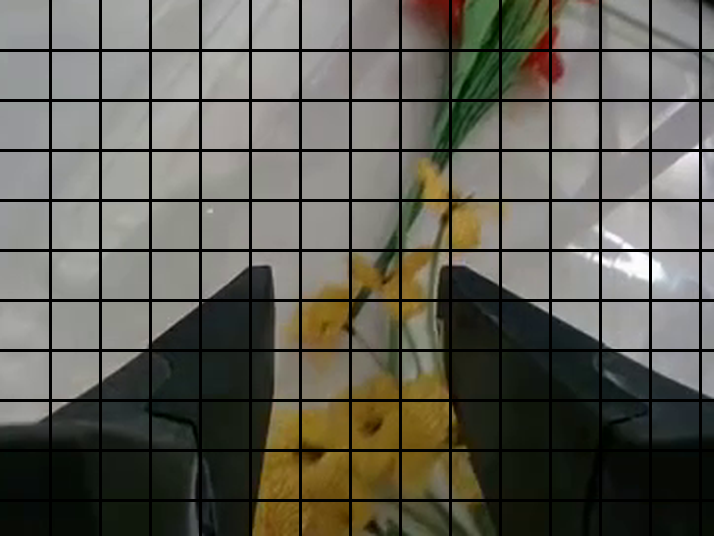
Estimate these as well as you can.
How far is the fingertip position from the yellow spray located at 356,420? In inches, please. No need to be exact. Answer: 5
